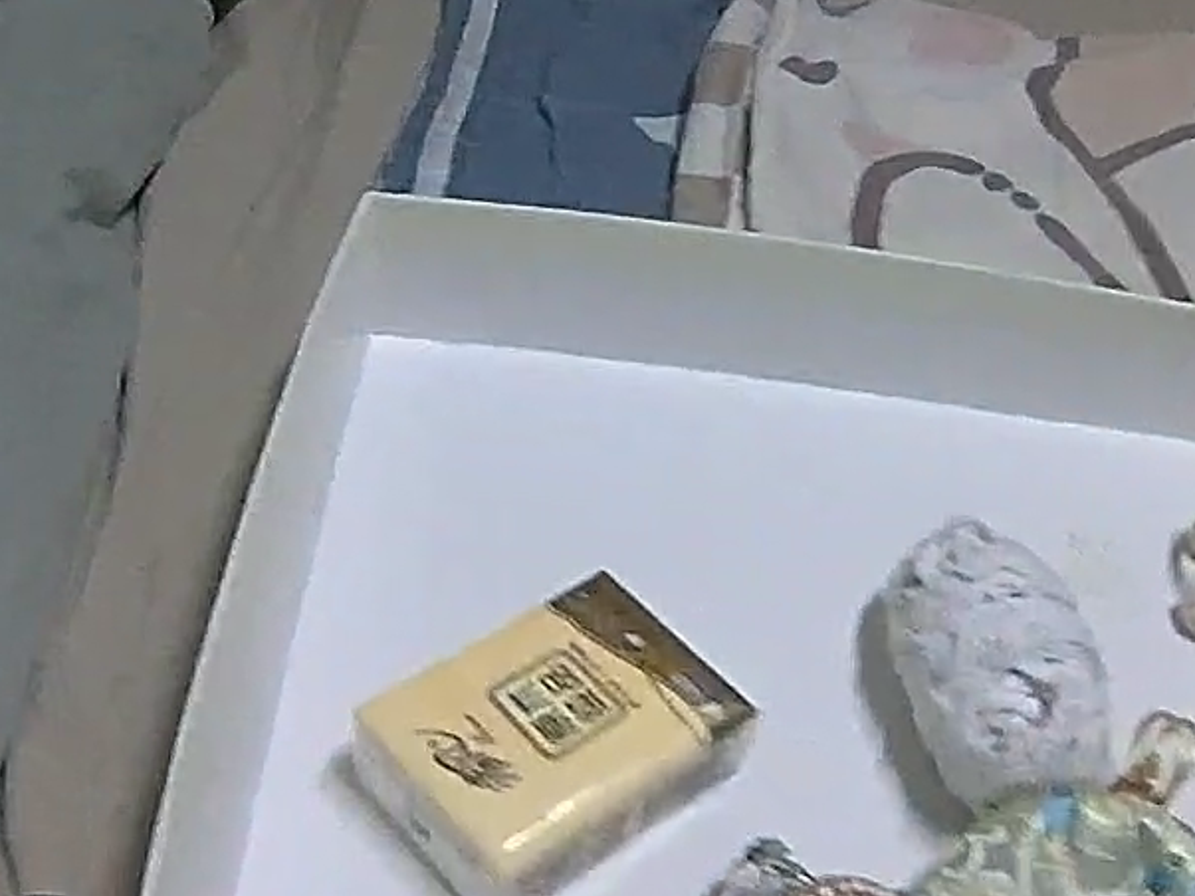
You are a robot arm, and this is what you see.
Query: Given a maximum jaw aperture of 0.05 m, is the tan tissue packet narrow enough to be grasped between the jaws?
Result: nope
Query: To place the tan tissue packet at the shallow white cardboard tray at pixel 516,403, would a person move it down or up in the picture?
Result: up
